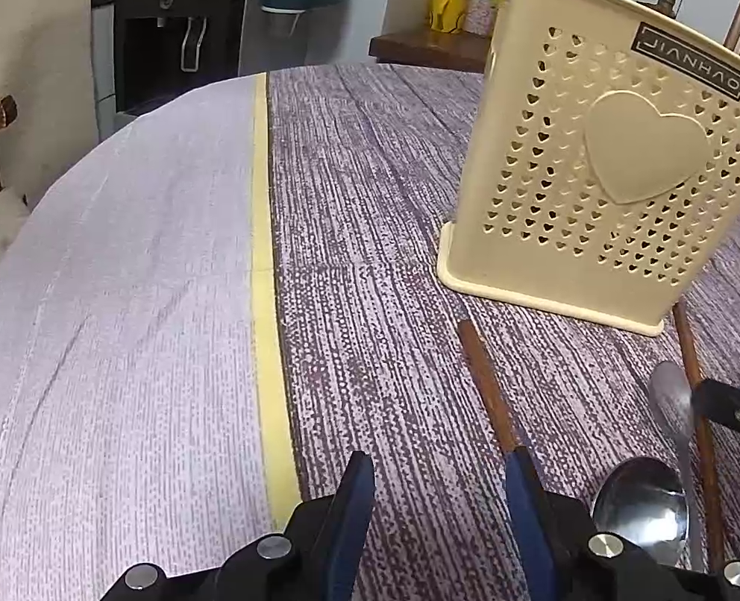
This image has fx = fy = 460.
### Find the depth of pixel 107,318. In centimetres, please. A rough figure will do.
Depth: 19 centimetres.

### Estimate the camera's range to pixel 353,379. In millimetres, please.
176 millimetres.

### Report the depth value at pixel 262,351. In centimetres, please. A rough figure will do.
Depth: 18 centimetres.

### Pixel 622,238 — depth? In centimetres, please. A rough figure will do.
About 19 centimetres.

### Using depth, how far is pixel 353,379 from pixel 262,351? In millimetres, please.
I'd say 39 millimetres.

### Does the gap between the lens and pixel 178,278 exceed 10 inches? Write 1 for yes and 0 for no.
0

